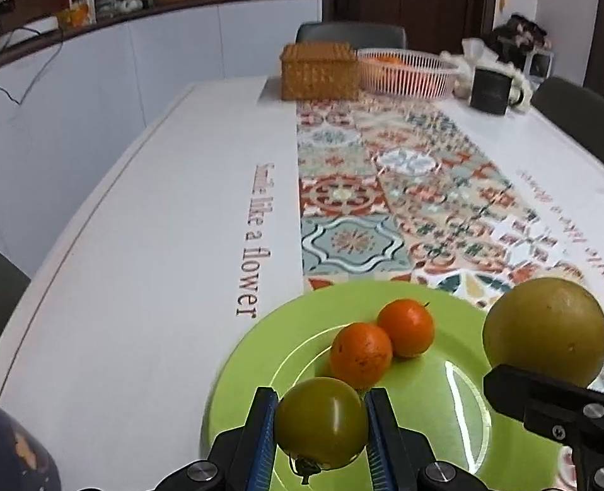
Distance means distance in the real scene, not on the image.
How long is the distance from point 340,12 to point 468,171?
1903mm

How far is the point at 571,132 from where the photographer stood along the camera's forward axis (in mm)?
700

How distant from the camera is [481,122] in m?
0.701

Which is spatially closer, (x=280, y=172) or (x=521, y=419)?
(x=521, y=419)

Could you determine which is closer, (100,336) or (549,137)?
(100,336)

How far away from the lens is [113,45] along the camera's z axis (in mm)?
1370

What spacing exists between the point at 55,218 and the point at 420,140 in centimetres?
107.1

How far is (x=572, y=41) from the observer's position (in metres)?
1.432

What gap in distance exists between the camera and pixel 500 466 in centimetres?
18.1

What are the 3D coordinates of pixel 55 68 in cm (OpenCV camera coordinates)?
(-80.1, -61.0, 99.1)

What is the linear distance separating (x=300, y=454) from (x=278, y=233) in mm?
307

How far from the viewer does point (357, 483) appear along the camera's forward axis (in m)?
0.187

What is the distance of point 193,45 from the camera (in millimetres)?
1614

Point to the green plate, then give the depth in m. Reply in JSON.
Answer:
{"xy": [519, 454], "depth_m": 0.182}

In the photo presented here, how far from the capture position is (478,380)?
0.235 meters

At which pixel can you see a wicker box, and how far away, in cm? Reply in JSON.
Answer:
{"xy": [318, 70], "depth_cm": 73.2}

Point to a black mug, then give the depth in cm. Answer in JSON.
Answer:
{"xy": [490, 88], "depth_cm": 72.1}

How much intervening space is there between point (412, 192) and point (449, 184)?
0.203 feet

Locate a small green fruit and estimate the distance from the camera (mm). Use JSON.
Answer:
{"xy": [321, 423], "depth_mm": 94}

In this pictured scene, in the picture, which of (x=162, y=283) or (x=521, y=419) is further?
(x=162, y=283)

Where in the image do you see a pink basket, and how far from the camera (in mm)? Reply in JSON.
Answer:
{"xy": [406, 72], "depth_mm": 751}

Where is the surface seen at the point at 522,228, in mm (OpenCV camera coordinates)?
(253, -27, 397)
